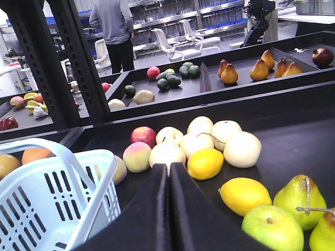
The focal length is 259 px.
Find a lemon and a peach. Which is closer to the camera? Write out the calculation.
Lemon: at (205, 164), depth ≈ 55.4 cm
Peach: at (137, 157), depth ≈ 63.9 cm
Comparison: 55.4 < 63.9
Closer to the camera: lemon
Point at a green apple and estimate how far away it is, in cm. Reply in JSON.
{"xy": [273, 227], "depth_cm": 34.2}
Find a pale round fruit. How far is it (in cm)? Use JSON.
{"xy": [167, 154], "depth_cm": 58.7}
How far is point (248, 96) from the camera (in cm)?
79.7
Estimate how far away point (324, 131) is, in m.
0.649
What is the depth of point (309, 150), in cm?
59.2
